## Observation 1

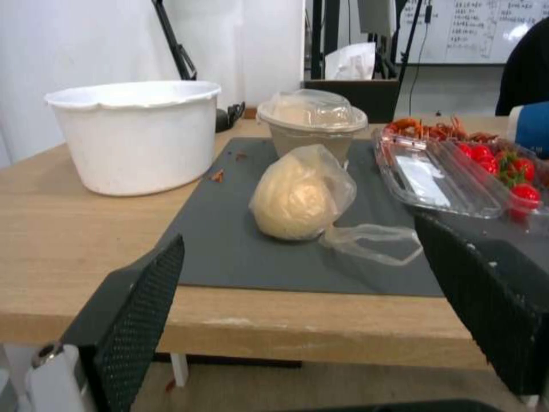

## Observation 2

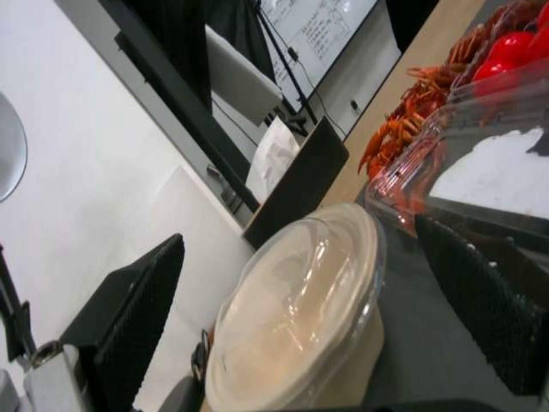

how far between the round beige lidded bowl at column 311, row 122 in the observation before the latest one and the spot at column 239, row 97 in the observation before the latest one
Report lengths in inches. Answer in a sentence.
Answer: The direct distance between the round beige lidded bowl at column 311, row 122 in the observation before the latest one and the spot at column 239, row 97 in the observation before the latest one works out to 18.8 inches.
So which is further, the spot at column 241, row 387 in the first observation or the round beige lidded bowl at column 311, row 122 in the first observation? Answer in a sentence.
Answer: Comparing the spot at column 241, row 387 in the first observation with the round beige lidded bowl at column 311, row 122 in the first observation, the object at greater depth is the spot at column 241, row 387 in the first observation.
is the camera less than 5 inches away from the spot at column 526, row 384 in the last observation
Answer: Yes.
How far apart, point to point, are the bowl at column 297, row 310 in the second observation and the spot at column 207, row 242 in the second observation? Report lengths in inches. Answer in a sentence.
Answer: The bowl at column 297, row 310 in the second observation and the spot at column 207, row 242 in the second observation sit about 16.3 inches from each other.
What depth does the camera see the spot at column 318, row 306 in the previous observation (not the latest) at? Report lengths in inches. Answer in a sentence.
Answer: The photo places the spot at column 318, row 306 in the previous observation (not the latest) at a depth of 8.1 inches.
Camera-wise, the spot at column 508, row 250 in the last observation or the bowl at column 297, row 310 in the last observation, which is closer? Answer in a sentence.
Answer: Checking the spot at column 508, row 250 in the last observation against the bowl at column 297, row 310 in the last observation, the one with less depth is the spot at column 508, row 250 in the last observation.
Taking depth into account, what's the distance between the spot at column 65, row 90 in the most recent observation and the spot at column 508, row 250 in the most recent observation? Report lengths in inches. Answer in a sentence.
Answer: The 3D distance between the spot at column 65, row 90 in the most recent observation and the spot at column 508, row 250 in the most recent observation comes to 26.2 inches.
